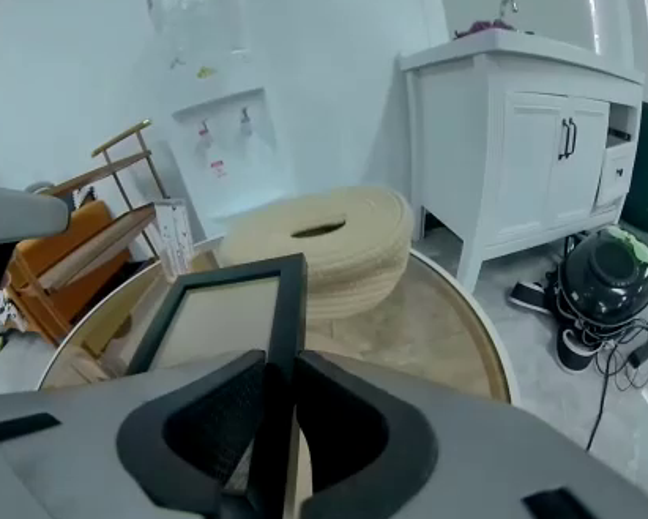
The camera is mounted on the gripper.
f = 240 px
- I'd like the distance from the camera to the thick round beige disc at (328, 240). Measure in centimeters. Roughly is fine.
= 24
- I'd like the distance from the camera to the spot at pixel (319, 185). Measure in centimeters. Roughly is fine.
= 102
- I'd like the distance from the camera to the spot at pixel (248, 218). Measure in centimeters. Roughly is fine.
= 29
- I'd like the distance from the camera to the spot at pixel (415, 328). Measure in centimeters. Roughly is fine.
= 27
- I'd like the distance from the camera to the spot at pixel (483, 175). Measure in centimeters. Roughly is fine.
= 58
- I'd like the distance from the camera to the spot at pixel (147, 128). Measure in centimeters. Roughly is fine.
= 80
